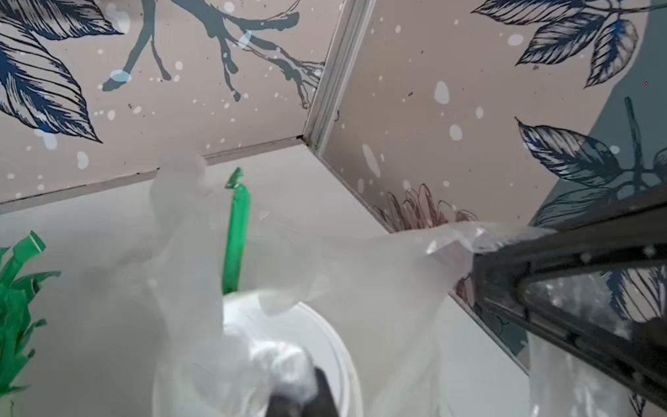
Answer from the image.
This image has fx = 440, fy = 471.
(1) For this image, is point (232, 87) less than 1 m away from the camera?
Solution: Yep.
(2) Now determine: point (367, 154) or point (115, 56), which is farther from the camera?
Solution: Point (367, 154).
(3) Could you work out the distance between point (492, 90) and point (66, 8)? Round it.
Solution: 0.57 m.
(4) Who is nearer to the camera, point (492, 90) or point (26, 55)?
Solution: Point (26, 55).
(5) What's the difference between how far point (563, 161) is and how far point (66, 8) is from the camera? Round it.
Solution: 0.10 m.
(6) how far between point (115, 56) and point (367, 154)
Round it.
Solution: 0.47 m.
